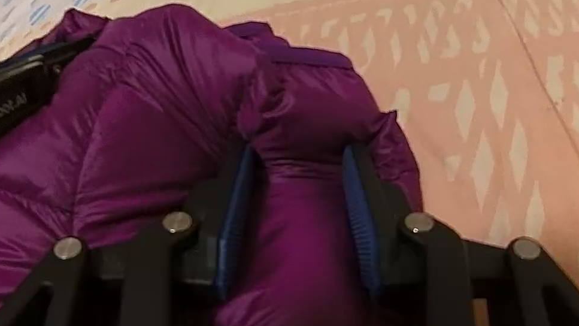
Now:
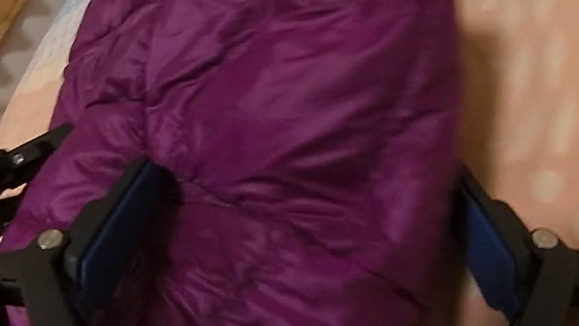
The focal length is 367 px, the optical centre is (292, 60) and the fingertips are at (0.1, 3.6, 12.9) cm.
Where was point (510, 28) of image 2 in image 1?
[467, 124]
